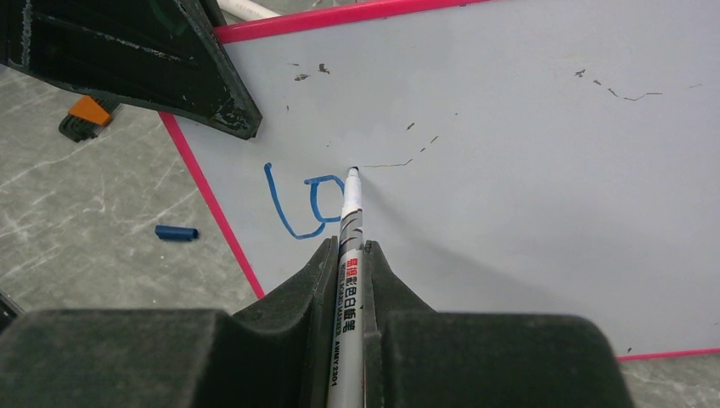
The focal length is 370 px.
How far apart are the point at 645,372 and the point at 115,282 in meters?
0.512

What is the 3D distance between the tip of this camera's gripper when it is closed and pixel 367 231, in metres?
0.067

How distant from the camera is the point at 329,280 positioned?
0.104m

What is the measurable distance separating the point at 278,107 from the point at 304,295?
0.106 m

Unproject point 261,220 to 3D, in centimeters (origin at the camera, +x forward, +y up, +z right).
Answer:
(20.8, -1.0, -6.0)

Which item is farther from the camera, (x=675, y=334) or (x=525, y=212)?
(x=675, y=334)

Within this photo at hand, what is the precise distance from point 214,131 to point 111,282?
11.60 inches

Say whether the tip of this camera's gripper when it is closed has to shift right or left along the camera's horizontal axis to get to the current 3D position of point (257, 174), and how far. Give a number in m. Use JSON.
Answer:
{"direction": "left", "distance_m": 0.050}

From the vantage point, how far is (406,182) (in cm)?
19.6

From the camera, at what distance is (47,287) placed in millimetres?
370

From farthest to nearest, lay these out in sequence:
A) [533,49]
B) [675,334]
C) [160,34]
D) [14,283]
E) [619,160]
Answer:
[14,283]
[675,334]
[619,160]
[533,49]
[160,34]

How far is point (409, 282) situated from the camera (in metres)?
0.245

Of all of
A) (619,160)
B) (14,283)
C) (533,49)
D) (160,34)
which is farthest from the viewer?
(14,283)

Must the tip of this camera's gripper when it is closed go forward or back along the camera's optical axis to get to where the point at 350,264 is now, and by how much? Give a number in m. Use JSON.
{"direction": "back", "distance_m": 0.019}

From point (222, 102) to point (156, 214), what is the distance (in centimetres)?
29.3

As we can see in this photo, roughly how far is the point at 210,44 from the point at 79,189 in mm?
378

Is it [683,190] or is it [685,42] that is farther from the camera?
[683,190]

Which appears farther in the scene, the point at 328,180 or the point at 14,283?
the point at 14,283

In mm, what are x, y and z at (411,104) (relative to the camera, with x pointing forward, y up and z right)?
(169, 45, 21)

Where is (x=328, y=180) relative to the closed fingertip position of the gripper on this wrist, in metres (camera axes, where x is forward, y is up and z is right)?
(0.044, 0.030, -0.014)

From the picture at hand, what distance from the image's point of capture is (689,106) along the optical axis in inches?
6.86

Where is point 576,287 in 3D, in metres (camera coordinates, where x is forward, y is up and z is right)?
(0.252, -0.059, 0.145)

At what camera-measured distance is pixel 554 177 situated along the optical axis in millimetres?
196

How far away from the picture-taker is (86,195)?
1.329 feet

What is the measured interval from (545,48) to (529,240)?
0.115m

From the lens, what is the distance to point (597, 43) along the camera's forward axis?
0.156 meters

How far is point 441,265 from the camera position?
0.235 metres
